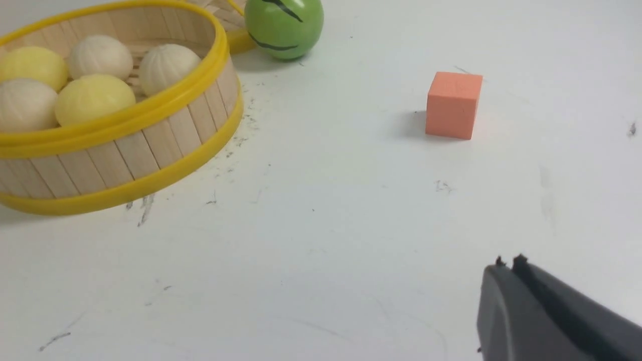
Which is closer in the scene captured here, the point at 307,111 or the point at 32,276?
the point at 32,276

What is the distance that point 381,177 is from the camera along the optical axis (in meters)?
0.318

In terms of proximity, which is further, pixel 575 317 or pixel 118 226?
pixel 118 226

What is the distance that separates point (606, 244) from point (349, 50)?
30.3 cm

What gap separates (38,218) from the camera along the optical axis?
0.328m

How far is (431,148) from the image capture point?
335 mm

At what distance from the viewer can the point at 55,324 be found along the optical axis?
0.259m

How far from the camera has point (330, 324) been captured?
0.238 meters

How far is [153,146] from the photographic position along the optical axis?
0.313 meters

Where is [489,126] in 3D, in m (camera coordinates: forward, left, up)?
(0.345, -0.120, 0.047)

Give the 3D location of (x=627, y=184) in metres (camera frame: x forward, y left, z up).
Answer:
(0.286, -0.186, 0.003)

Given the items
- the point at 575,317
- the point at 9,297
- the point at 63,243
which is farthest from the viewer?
the point at 63,243

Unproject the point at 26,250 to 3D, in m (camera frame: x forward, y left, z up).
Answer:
(0.306, 0.204, -0.042)

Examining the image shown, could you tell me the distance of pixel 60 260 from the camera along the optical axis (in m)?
0.296

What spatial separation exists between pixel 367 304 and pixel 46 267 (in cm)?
20.7

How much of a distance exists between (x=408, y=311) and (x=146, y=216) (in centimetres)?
19.1

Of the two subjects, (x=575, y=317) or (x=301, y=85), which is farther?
(x=301, y=85)

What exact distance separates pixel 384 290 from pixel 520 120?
0.607 ft

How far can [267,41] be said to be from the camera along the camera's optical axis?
43.0 centimetres

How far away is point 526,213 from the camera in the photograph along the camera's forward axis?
27.8cm

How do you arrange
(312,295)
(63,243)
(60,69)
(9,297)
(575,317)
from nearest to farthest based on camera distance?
(575,317)
(312,295)
(9,297)
(63,243)
(60,69)

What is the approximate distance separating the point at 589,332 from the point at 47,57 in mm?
441

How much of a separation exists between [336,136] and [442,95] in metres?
0.087
